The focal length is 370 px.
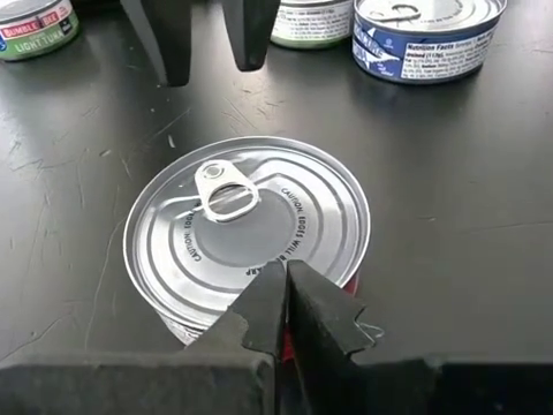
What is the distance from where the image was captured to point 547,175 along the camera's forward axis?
6.99 inches

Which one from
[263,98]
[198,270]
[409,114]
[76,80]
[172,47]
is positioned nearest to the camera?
[198,270]

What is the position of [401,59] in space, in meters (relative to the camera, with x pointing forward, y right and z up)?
(0.224, 0.073, 0.087)

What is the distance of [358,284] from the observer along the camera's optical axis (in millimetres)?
148

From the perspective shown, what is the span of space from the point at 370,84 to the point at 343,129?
48mm

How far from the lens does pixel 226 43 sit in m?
0.290

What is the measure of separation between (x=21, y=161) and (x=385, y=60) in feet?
0.751

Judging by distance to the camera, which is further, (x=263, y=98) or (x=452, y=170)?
(x=263, y=98)

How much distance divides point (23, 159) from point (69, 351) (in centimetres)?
13.8

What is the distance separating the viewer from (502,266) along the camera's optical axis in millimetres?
149

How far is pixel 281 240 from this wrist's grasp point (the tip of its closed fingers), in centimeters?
1.8

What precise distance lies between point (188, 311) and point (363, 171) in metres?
0.115

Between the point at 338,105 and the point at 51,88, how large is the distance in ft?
0.699

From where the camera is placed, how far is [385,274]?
0.150 meters

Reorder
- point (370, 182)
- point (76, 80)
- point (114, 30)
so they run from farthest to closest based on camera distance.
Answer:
point (114, 30) > point (76, 80) > point (370, 182)

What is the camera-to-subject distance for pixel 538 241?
155 mm

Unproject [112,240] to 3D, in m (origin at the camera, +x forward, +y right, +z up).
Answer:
(0.171, -0.077, -0.015)

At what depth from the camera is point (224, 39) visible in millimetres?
294

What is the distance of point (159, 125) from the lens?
0.228 metres

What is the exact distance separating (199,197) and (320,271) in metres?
0.053

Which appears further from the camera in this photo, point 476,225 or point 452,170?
point 452,170

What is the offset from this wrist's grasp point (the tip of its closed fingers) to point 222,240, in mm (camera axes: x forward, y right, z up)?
(17, -21, 9)

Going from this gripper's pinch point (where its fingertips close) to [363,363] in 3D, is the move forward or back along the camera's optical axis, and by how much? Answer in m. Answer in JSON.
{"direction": "back", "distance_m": 0.055}

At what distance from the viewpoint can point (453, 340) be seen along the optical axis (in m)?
0.132

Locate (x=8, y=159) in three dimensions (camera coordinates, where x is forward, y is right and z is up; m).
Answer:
(0.218, -0.165, 0.029)

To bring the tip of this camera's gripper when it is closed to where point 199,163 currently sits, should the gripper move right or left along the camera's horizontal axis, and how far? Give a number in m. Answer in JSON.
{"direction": "left", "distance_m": 0.034}
